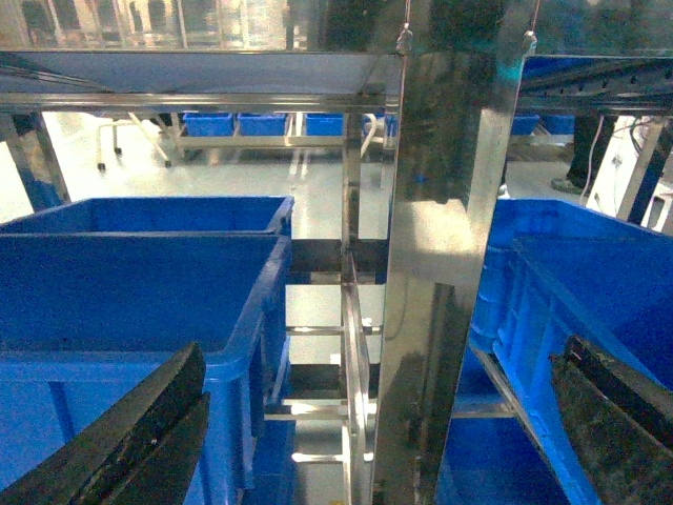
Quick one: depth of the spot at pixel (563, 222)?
96.4 cm
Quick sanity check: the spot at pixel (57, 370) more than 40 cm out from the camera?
no
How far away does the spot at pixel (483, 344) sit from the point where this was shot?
62.4 cm
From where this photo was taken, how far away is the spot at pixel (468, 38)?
12.6 cm
